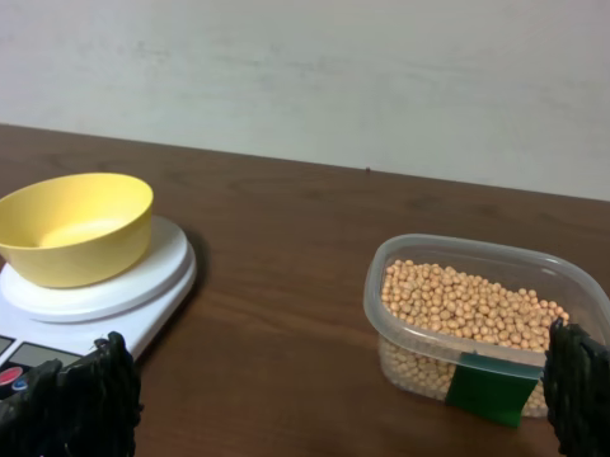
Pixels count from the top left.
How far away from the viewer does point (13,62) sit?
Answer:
Roughly 67.5 centimeters
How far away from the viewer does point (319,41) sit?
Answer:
Roughly 54.6 centimeters
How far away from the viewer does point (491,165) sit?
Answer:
Roughly 57.0 centimeters
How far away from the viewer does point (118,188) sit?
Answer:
Roughly 37.1 centimeters
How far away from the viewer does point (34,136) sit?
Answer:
Roughly 69.5 centimeters
